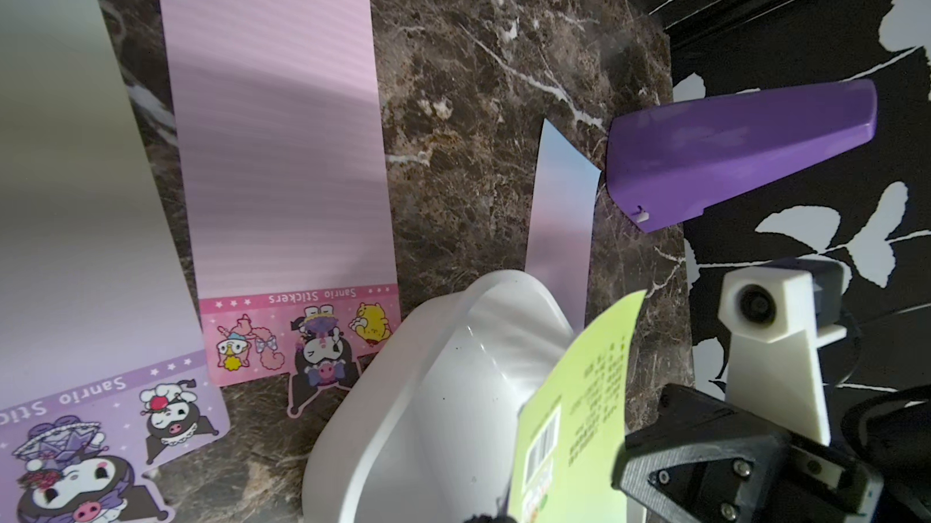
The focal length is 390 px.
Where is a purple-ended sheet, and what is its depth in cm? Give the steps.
Pixel: (267, 41)
Edge pixels: (186, 201), (385, 182)
Span in pixels = √((385 - 186)² + (201 - 182)²) = 200 px
Real span ≈ 9.3 cm
Depth = focal length · real span / span in pixels = 390 · 9.3 / 200 = 18.1 cm
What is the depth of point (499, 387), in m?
0.277
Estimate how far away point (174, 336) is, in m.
0.151
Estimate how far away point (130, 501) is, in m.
0.140
